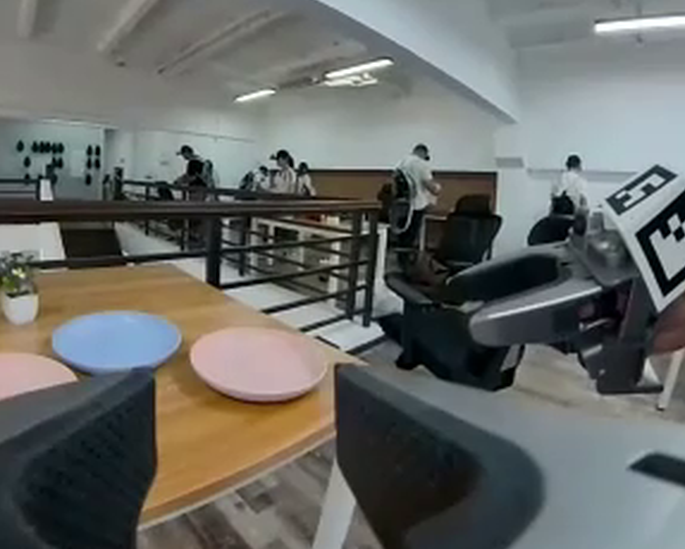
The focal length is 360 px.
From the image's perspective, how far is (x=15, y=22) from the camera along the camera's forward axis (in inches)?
110.48

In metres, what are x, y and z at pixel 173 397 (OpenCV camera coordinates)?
(-0.256, 0.205, 0.528)

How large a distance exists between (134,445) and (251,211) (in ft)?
5.404

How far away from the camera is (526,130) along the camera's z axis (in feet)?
15.102

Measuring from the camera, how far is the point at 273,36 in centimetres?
431.9

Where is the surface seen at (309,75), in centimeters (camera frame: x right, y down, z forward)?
(-41.4, -312.7, 514.0)

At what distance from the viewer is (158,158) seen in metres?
4.978

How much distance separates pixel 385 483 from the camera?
8.6 cm

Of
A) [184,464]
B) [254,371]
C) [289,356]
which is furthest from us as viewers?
[289,356]

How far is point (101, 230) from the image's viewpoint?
5.257 meters

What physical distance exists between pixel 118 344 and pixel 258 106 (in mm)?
5825

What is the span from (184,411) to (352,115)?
235.80 inches

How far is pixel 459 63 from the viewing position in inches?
119.46

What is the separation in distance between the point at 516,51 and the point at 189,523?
5.953 metres

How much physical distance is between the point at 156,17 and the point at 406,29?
11.678ft

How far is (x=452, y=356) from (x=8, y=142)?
20.882ft

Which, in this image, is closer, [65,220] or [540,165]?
[65,220]

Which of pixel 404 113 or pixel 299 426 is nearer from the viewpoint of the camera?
pixel 299 426

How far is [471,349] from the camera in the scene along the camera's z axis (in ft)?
4.869

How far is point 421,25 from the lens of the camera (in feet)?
8.142

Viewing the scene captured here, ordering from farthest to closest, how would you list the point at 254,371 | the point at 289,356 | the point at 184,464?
the point at 289,356 → the point at 254,371 → the point at 184,464

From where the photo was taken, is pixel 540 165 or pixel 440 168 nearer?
pixel 540 165

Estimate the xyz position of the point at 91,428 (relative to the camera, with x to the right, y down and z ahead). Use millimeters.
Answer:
(-47, 33, 59)
